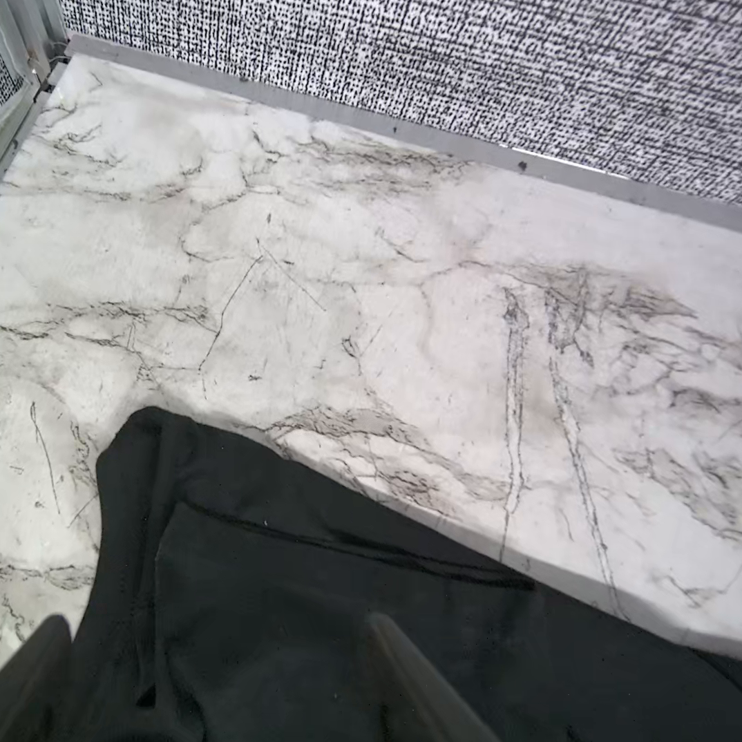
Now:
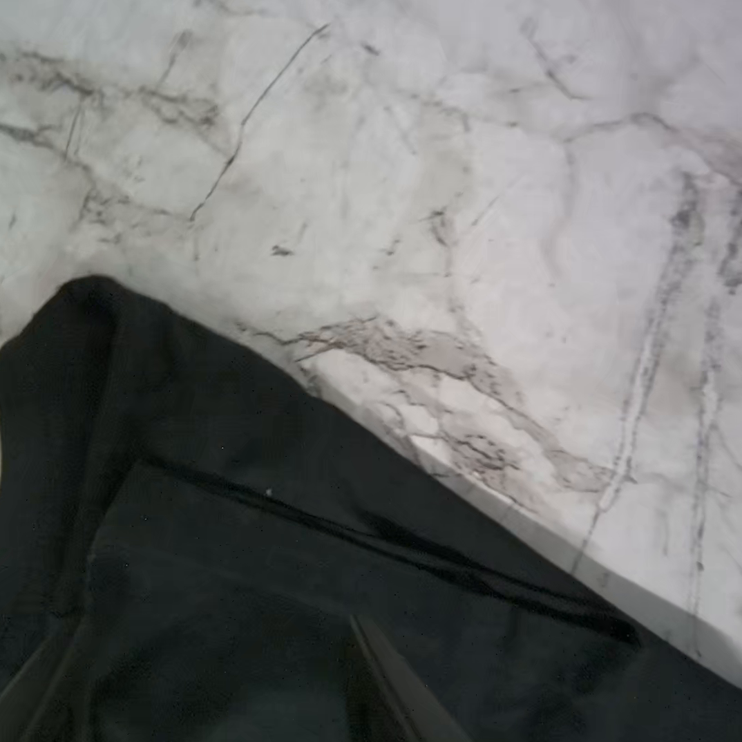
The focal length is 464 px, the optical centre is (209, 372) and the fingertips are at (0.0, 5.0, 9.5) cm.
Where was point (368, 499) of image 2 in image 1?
[332, 520]
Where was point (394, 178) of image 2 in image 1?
[315, 325]
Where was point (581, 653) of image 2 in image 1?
[499, 607]
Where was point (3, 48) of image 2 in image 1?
[92, 302]
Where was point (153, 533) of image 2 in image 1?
[191, 546]
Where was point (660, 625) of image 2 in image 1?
[586, 596]
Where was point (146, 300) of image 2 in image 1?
[178, 416]
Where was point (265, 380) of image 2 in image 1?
[254, 453]
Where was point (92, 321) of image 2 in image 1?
[147, 433]
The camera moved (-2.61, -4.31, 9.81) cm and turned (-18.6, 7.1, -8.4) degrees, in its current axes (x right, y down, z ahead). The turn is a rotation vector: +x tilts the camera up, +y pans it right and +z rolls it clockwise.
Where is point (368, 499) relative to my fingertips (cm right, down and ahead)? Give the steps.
Match in image 1: (332, 520)
Lens distortion: small
With the camera's turn undone = (332, 520) rotated by (18.6, -7.1, 8.4) degrees = (257, 374)
Shift in y = 374 - 499 = -125 px
Pixels from centre = 374 - 372 = 2 px
Depth = (focal length * move down - pixels from centre * move ahead) / shift = (464 * (-4.31) - 2 * 9.81) / (-125) = (-1999.84 - 19.62) / (-125) = -2019.46 / (-125) = 16.2 cm
Right of the camera: about 5.5 cm
Down from the camera: about 4.1 cm
Offset = (right, down, depth) - fingertips = (5.5, 4.1, 16.2) - (0.0, 5.0, 9.5) = (5.5, -0.9, 6.7) cm
Would closing now pinch that exact spot? no
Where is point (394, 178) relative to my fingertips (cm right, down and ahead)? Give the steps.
Match in image 1: (315, 325)
Lens distortion: small
With the camera's turn undone = (315, 325) rotated by (18.6, -7.1, 8.4) degrees = (280, 179)
Shift in x = 280 - 394 = -114 px
Pixels from centre = 280 - 209 = 71 px
Depth = (focal length * move right - pixels from centre * move ahead) / shift = (464 * (-2.61) - 71 * 9.81) / (-114) = (-1211.04 - 696.51) / (-114) = -1907.55 / (-114) = 16.7 cm
Right of the camera: about 6.7 cm
Down from the camera: about -6.6 cm
Offset = (right, down, depth) - fingertips = (6.7, -6.6, 16.7) - (0.0, 5.0, 9.5) = (6.7, -11.6, 7.2) cm
Would closing now pinch that exact spot? no
